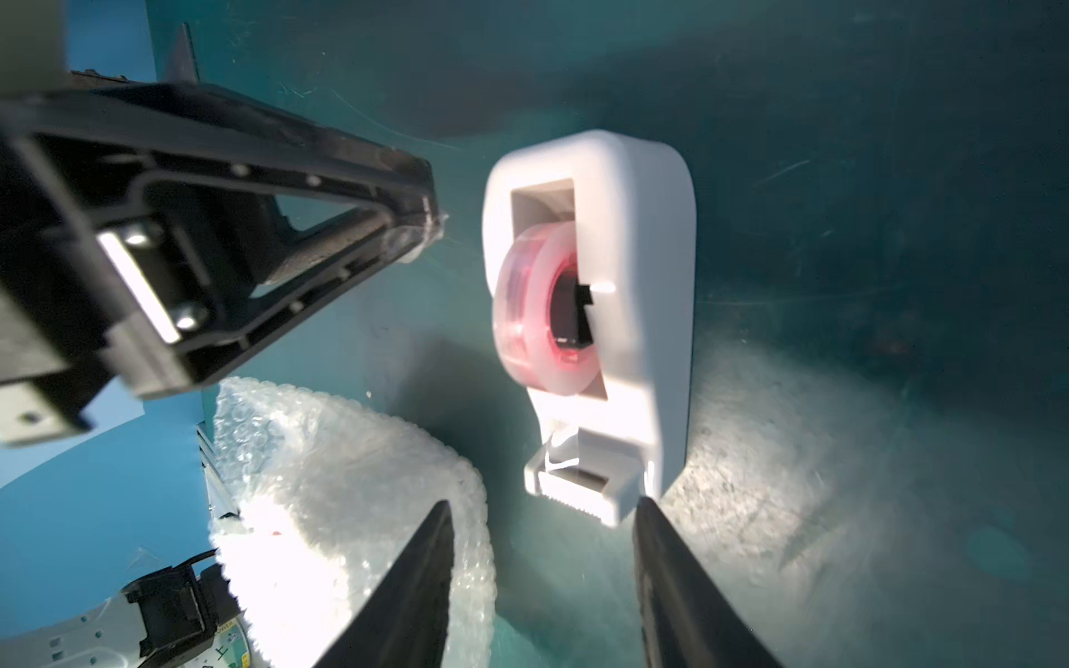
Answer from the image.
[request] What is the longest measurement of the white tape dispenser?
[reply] A ruler laid along the white tape dispenser would read about 10.8 centimeters.
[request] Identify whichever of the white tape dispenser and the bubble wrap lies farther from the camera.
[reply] Checking the white tape dispenser against the bubble wrap, the farther from the camera turns out to be the bubble wrap.
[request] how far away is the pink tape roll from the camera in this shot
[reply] In this image, the depth of the pink tape roll is roughly 10.8 centimeters.
